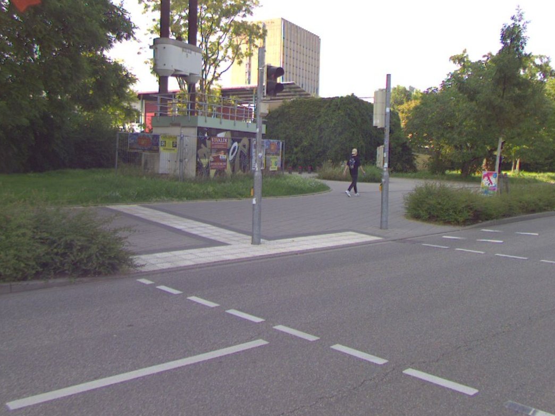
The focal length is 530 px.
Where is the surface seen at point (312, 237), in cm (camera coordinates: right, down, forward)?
(67, 55, 1056)

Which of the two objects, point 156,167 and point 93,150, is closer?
point 156,167

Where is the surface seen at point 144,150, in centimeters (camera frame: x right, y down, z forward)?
(-506, -209, 1962)

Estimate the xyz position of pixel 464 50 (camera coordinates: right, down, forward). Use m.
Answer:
(18.18, -14.91, 52.41)

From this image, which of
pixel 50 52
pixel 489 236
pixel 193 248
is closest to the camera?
pixel 193 248

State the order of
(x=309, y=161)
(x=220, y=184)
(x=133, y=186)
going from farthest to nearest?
(x=309, y=161)
(x=220, y=184)
(x=133, y=186)

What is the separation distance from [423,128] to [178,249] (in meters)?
29.8

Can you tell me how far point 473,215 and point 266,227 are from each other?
6.27 metres

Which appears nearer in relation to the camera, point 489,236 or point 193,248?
point 193,248

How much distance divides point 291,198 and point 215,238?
762 cm

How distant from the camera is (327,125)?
41.1 meters

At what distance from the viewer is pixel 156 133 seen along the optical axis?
833 inches

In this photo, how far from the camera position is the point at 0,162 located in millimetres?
20692

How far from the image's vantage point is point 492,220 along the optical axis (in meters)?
14.3

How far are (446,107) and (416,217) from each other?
22200 mm

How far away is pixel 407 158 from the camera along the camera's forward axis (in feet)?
146

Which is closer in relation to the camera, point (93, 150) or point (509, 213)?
point (509, 213)

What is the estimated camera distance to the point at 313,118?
4220 centimetres

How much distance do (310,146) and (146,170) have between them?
22898 millimetres

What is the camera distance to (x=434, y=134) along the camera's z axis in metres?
37.3

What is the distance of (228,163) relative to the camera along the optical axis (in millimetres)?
21930

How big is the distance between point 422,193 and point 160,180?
816cm

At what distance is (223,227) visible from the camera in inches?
439
